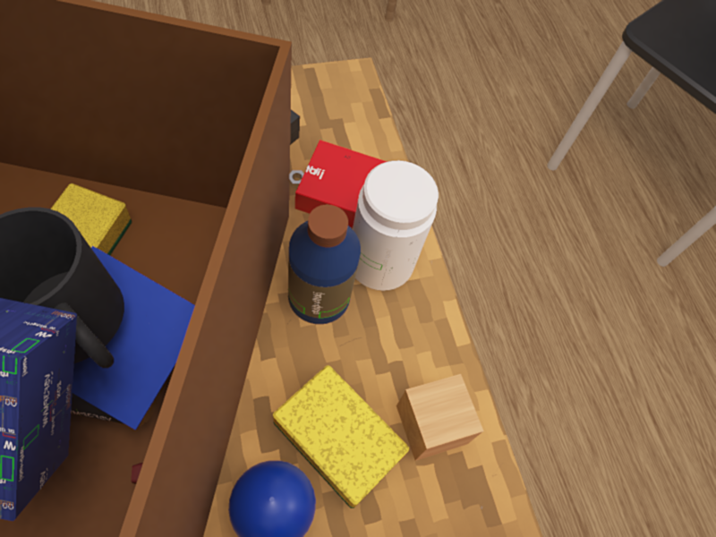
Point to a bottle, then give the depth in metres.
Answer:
[322,266], 0.474 metres

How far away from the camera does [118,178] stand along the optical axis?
59.0cm

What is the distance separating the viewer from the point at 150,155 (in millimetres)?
548

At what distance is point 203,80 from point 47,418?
25.6 centimetres

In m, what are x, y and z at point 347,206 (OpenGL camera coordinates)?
(-0.010, 0.060, -0.589)

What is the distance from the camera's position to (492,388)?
1376 mm

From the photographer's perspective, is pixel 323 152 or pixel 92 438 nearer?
pixel 92 438

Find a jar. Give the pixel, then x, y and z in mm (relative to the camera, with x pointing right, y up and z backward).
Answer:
(393, 223), at (28, 35, -479)

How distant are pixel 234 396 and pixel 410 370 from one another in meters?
0.16

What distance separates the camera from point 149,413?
0.49m

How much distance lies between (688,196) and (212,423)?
1667 mm

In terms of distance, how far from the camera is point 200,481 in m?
0.40

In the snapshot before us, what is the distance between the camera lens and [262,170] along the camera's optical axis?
1.327 ft

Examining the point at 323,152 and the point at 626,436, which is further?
the point at 626,436

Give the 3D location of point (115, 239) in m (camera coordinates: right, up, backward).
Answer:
(-0.222, 0.027, -0.563)

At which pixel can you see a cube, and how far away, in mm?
[438, 416], 483 mm

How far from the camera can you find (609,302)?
151.2 centimetres

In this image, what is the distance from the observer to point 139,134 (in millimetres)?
525

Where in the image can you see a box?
[334,179]

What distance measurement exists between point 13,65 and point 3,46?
1.9cm

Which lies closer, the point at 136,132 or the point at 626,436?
the point at 136,132
